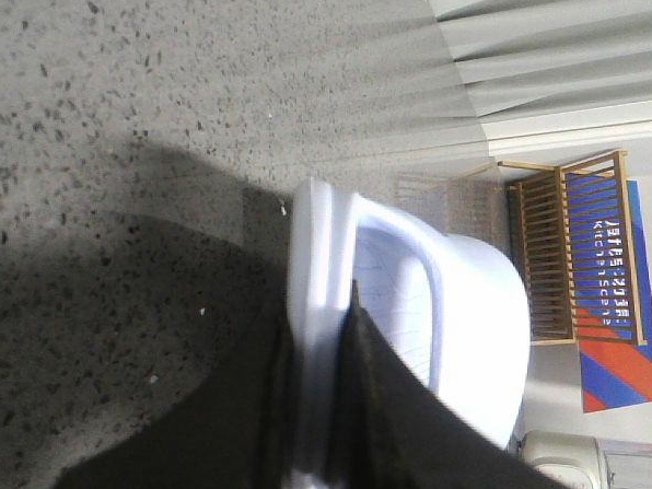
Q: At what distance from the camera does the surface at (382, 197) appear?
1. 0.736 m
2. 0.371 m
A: 2.
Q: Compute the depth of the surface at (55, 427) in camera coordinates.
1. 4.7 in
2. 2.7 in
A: 1.
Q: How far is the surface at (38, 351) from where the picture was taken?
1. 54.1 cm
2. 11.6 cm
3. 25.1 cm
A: 2.
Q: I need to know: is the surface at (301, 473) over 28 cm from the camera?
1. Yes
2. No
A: 2.
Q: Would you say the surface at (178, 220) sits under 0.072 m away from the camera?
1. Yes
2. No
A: 2.
